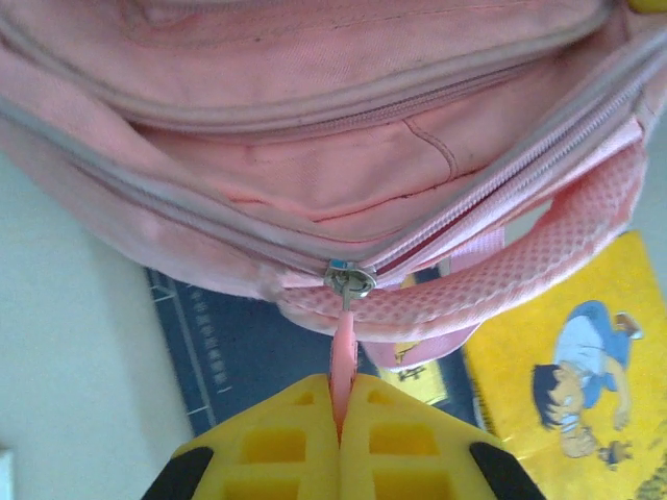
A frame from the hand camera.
which one is more distant the surface at 9,201 or the surface at 549,463
the surface at 549,463
Is the surface at 377,379 farther from the camera than the surface at 72,425?
no
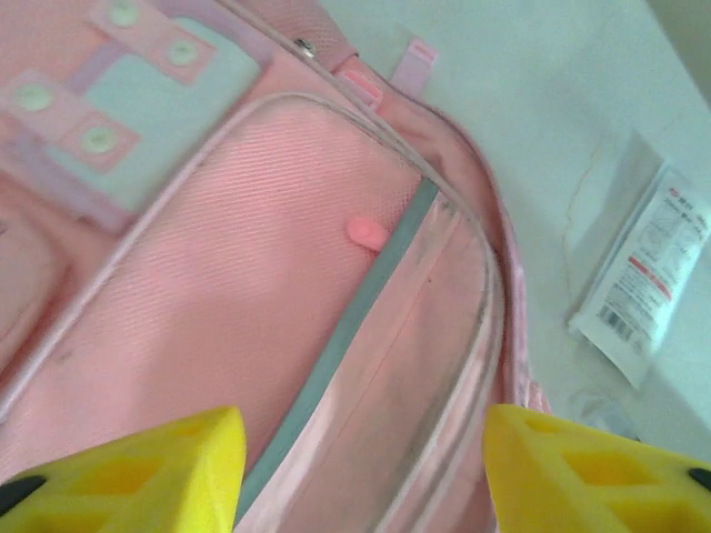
which one is more distant the surface at 223,166 or the surface at 503,224
the surface at 503,224
Is the surface at 72,395 farther from the camera than the surface at 413,228?
no
